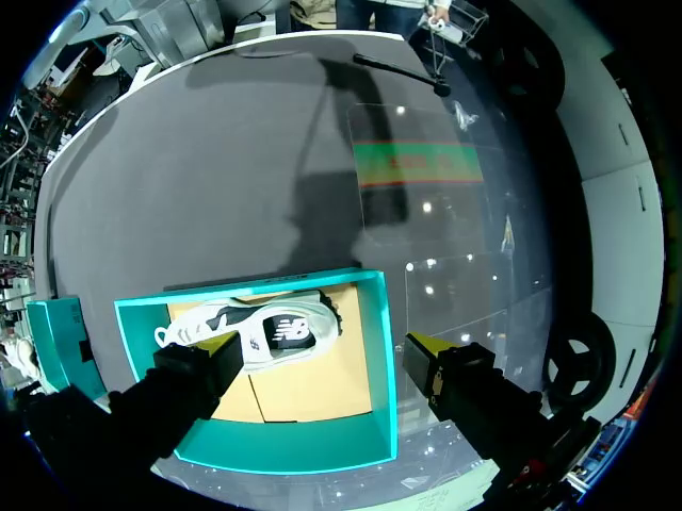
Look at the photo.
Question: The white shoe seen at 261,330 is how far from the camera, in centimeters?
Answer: Maybe 25.4 centimeters.

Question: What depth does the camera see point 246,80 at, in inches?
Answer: The camera is 14.5 inches from point 246,80.

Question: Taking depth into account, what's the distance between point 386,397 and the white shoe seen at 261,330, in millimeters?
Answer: It's about 184 millimeters.

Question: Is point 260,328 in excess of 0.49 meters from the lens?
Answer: no

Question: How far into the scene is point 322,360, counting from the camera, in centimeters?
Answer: Its depth is about 35.8 centimeters.

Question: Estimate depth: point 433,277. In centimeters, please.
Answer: The camera is 38.2 centimeters from point 433,277.

